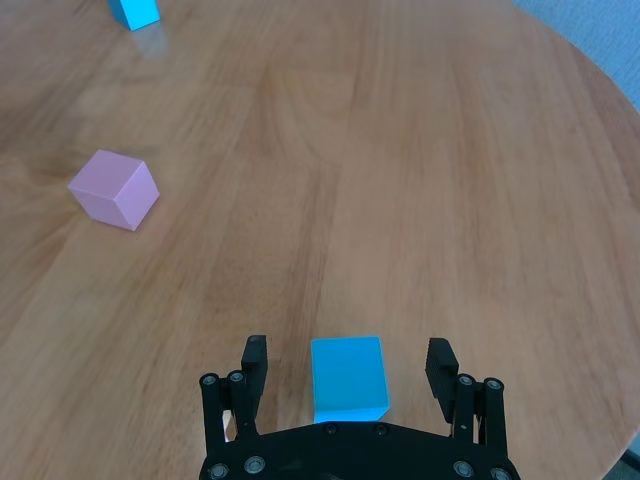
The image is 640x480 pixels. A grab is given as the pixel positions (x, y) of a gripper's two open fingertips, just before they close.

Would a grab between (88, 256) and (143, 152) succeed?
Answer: Yes

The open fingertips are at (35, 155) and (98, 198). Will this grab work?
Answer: No

